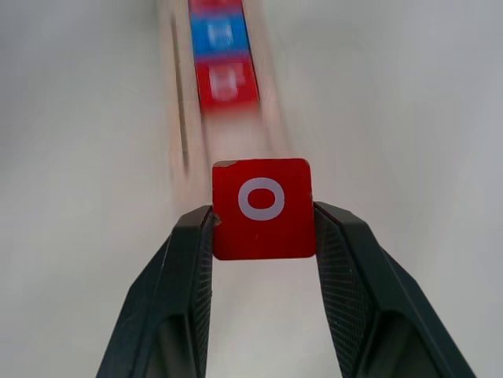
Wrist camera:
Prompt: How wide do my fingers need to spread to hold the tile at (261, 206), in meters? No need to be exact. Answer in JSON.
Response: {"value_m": 0.03}

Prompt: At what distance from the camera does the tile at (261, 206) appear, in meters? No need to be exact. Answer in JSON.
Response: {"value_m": 0.10}

